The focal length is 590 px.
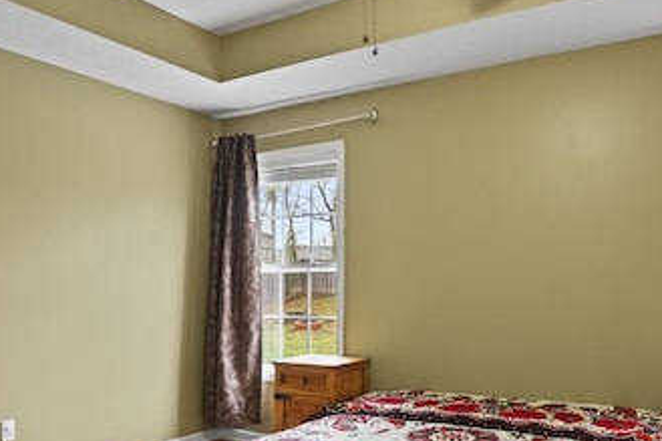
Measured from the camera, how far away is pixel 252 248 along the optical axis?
4398 mm

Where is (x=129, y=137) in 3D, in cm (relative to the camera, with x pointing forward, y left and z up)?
(415, 130, 52)

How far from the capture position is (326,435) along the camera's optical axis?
2530mm

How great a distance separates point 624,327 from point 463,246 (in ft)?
3.33

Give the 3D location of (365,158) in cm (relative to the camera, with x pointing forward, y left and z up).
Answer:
(398, -24, 40)

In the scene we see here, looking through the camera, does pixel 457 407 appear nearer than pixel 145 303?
Yes

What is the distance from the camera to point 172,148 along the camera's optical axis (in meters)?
4.41

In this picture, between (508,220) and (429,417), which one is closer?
(429,417)

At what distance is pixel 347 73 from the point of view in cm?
375

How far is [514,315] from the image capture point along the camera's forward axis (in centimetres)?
328

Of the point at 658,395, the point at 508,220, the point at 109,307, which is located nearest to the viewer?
the point at 658,395

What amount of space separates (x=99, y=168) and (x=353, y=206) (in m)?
1.61

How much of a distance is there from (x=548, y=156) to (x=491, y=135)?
0.36 metres

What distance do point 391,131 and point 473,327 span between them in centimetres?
137

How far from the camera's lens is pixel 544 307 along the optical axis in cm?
318

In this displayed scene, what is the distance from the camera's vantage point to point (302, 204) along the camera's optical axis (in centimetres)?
441

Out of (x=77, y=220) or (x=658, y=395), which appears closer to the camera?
(x=658, y=395)

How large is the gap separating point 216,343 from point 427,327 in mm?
1623

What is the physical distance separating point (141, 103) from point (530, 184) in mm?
2627

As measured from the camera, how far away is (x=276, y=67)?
12.1 ft

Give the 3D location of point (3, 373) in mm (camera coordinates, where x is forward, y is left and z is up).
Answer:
(3416, 1785, -857)

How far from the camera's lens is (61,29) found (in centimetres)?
326

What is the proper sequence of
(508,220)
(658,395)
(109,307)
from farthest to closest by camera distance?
(109,307)
(508,220)
(658,395)
